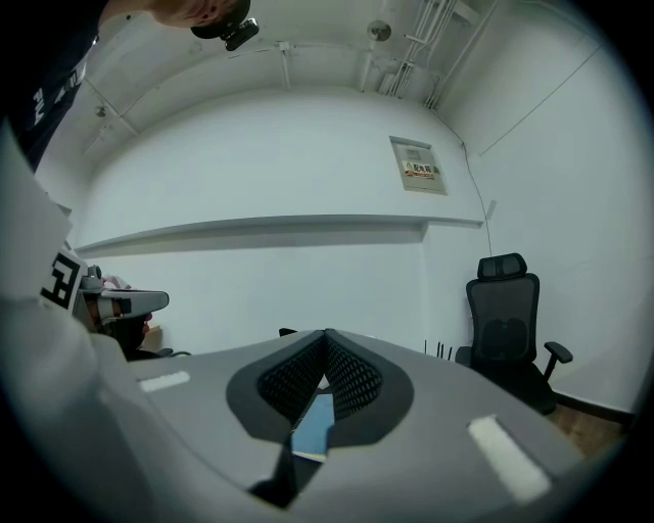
Input: What is the depth value of the surface at (277, 273) (mm)? Reply in plain English.
Output: The surface at (277, 273) sits about 955 mm away.
Input: Compute the depth of the surface at (433, 258) in camera coordinates. Use mm. Reply in plain English.
Output: It's 961 mm away.
Input: Estimate how far from the lens the surface at (401, 275) is. Use mm. Reply in plain English.
Output: Close to 1023 mm.
Input: In this picture, how far from the camera is the surface at (311, 206) (mm)? Reply in plain English.
Output: 874 mm from the camera.
